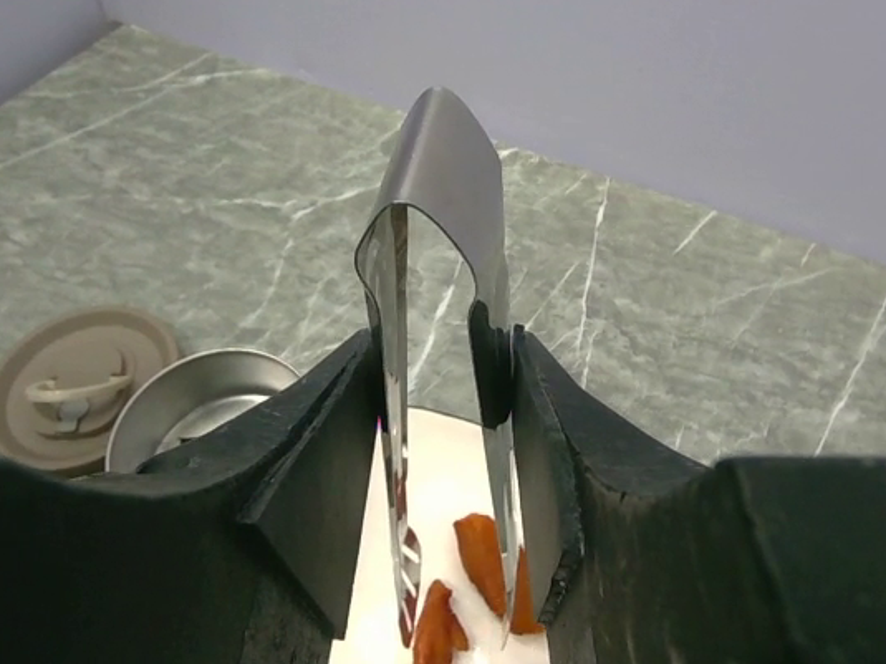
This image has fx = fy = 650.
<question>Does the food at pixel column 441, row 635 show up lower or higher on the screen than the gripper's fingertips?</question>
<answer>lower</answer>
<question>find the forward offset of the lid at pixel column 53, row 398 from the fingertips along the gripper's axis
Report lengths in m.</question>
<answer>approximately 0.094 meters</answer>
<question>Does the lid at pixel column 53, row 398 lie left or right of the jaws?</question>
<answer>left</answer>
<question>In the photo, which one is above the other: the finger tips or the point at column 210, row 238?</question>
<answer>the point at column 210, row 238</answer>
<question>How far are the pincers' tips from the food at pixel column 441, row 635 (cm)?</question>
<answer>approximately 22.8 centimeters</answer>
